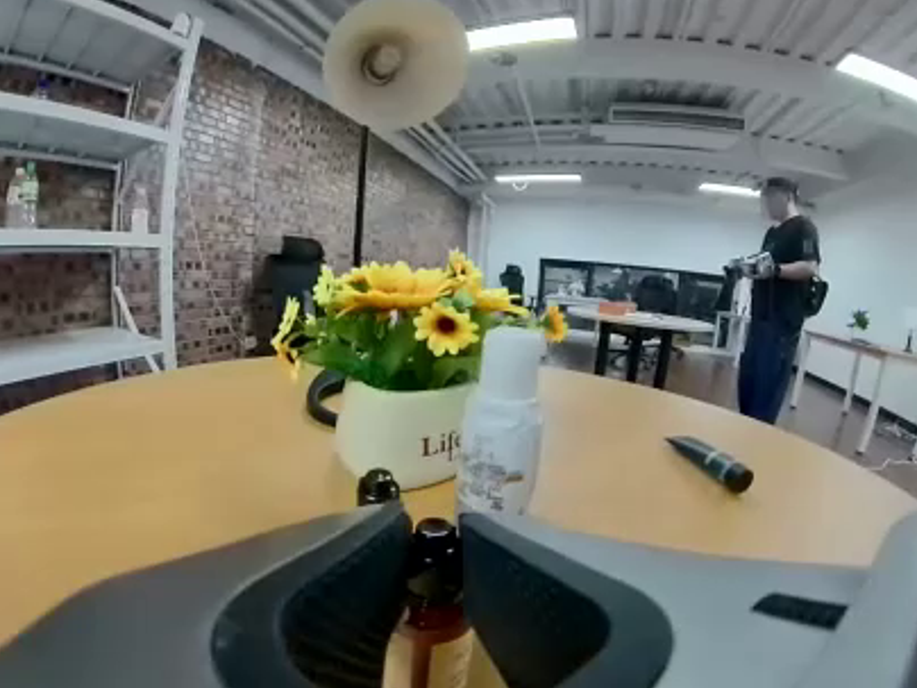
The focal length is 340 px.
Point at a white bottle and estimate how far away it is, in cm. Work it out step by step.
Pixel: (502, 428)
Opposite edges: (464, 417), (541, 423)
Span in pixels = sqrt((541 - 464)**2 + (423 - 417)**2) = 77 px
True span ~ 3.5 cm
Distance from the camera = focal length * true span / span in pixels = 340 * 3.5 / 77 = 15.5 cm
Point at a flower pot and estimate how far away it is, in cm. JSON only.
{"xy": [400, 432], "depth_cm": 24.3}
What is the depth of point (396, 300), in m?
0.220
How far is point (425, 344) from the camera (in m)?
0.243
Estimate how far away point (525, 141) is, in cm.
403.7
